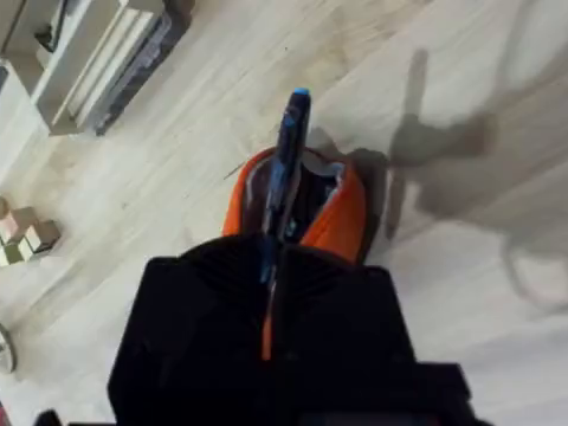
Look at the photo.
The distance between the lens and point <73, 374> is 68 centimetres.
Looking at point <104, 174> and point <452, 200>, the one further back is point <104, 174>.
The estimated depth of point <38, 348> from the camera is 73 centimetres.
